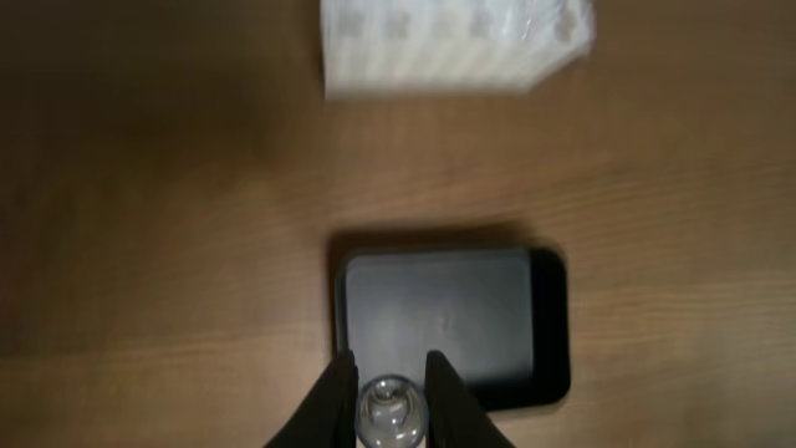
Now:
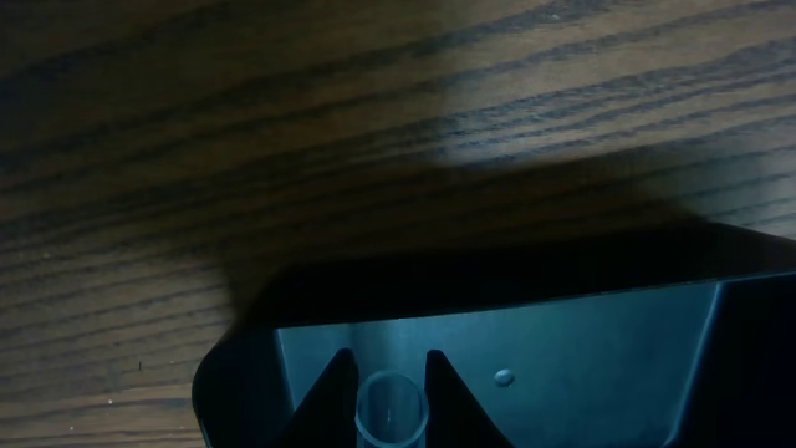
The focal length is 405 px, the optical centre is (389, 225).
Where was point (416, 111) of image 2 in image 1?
[397, 204]
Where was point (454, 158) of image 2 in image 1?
[411, 220]
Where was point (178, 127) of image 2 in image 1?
[315, 208]
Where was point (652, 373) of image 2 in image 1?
[509, 320]
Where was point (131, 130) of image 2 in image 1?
[299, 209]
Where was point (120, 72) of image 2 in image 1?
[300, 191]
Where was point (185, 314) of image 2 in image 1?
[305, 285]
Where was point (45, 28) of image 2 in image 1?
[280, 178]
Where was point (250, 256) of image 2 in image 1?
[334, 258]
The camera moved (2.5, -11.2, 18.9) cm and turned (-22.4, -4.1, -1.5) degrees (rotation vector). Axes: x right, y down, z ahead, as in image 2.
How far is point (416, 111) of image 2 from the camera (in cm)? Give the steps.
Same point in image 1: (397, 204)
Lens distortion: small
Without the rotation = (397, 204) rotated by (22.4, 4.1, 1.5) degrees = (432, 33)
Shift in y = 33 - 111 = -78 px
Pixels from centre = 33 - 225 = -192 px
Depth = (focal length * move down - pixels from centre * move ahead) / shift = (405 * (-11.2) - (-192) * 18.9) / (-78) = (-4536 - (-3628.8)) / (-78) = -907.2 / (-78) = 11.6 cm
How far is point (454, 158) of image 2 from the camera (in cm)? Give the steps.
Same point in image 1: (411, 220)
Lens distortion: small
Without the rotation = (411, 220) rotated by (22.4, 4.1, 1.5) degrees = (446, 53)
Shift in y = 53 - 158 = -105 px
Pixels from centre = 53 - 225 = -172 px
Depth = (focal length * move down - pixels from centre * move ahead) / shift = (405 * (-11.2) - (-172) * 18.9) / (-105) = (-4536 - (-3250.8)) / (-105) = -1285.2 / (-105) = 12.2 cm
